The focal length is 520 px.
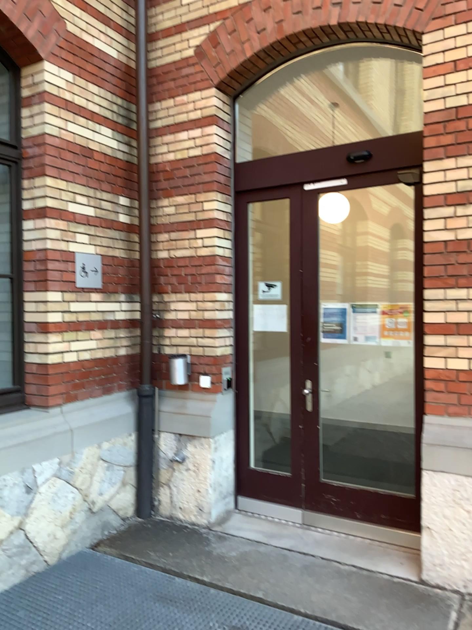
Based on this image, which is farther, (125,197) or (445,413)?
(125,197)

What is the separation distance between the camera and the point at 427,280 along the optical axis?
317 centimetres

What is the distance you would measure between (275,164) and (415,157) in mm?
1054

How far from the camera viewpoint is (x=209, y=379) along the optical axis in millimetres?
3973

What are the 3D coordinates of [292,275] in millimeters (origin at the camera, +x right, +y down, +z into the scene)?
(437, -246, 3941)

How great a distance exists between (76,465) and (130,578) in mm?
866

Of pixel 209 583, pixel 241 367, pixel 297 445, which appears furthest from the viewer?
pixel 241 367

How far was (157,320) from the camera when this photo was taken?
13.9 ft

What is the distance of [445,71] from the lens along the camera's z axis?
3105mm

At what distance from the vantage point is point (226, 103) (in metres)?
4.08

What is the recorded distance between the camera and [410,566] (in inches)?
128

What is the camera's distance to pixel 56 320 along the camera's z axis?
360 centimetres

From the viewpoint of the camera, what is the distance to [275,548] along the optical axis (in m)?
3.45

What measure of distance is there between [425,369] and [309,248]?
4.12ft

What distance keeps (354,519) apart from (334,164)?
255cm

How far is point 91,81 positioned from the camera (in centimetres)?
387

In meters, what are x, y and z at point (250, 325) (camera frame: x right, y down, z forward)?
(0.13, 0.13, 4.19)

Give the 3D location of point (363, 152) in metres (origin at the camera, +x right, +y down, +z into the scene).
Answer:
(0.90, -1.09, 3.64)

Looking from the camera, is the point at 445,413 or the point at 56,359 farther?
the point at 56,359

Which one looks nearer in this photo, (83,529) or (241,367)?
(83,529)

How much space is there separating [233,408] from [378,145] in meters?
2.25

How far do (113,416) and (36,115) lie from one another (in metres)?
2.22

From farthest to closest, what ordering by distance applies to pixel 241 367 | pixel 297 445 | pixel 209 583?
pixel 241 367 > pixel 297 445 > pixel 209 583
